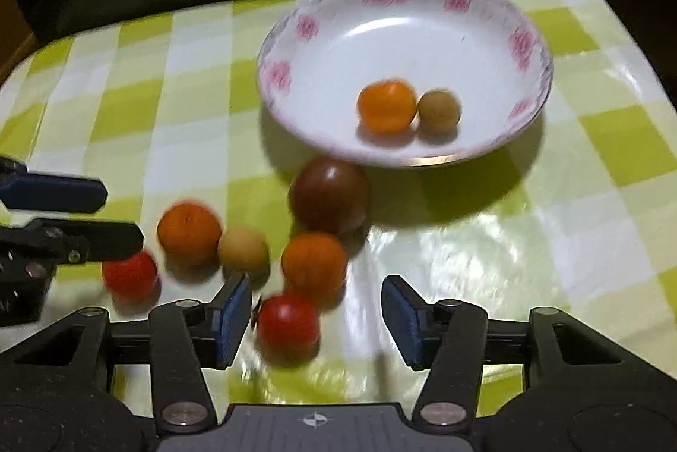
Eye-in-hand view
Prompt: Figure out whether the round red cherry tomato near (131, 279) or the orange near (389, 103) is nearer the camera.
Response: the round red cherry tomato

